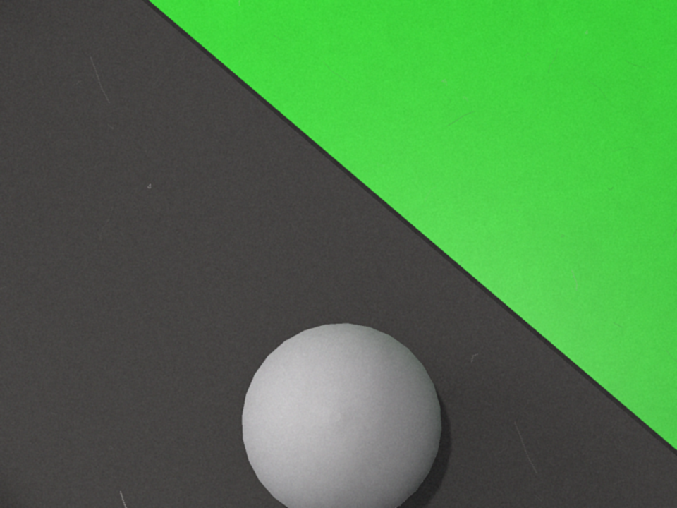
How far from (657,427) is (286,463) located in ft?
3.39

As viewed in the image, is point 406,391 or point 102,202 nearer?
point 406,391

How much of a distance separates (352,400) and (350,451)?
0.02 metres

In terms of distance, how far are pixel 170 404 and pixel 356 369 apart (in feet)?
0.32

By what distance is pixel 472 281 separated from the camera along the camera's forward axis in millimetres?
712

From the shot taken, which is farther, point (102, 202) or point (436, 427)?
point (102, 202)

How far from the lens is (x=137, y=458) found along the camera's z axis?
0.71 metres

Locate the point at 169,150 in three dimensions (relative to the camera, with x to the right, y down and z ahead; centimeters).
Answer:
(-6.3, -3.8, 72.7)

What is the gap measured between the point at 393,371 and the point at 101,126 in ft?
0.52

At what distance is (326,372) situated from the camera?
0.65 metres

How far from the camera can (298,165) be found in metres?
0.72

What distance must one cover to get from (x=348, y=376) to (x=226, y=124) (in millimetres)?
129

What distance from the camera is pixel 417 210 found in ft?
5.51

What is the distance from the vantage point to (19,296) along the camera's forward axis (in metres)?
0.72

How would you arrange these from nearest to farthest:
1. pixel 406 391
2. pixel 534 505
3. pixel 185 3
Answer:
1. pixel 406 391
2. pixel 534 505
3. pixel 185 3

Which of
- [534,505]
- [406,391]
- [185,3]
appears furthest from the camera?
[185,3]

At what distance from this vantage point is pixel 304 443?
2.104 feet

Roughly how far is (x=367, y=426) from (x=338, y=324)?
46 mm

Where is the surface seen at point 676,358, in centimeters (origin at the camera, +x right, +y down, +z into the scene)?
(28.4, 8.7, 164.5)

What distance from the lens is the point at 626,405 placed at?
5.386 ft

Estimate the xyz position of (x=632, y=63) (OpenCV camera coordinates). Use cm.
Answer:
(25.3, -16.4, 168.6)

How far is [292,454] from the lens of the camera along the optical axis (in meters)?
0.64

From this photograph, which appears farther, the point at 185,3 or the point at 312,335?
the point at 185,3
